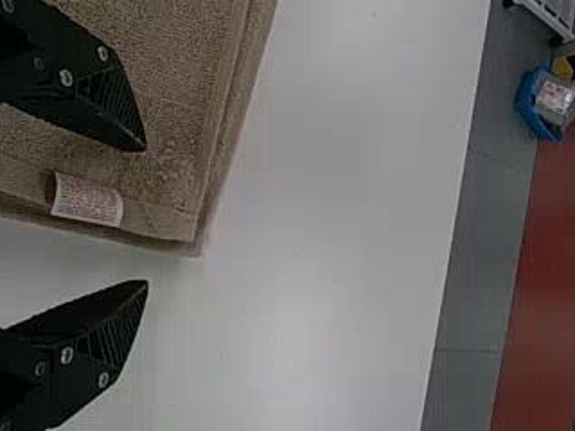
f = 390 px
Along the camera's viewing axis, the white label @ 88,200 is 16.3 cm out.
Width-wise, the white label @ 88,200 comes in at 1.7 cm.
